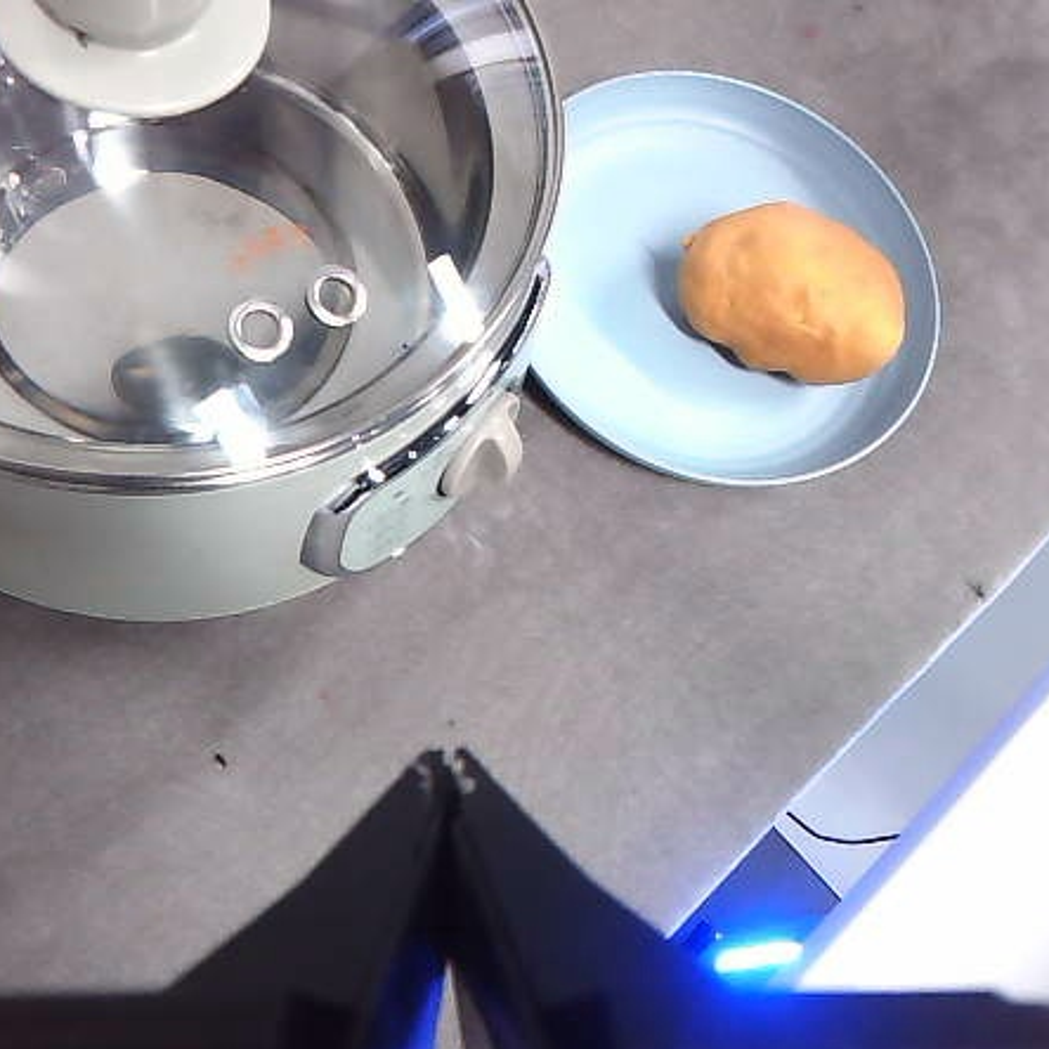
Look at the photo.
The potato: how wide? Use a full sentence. In reality, the potato is 8.6 centimeters wide.
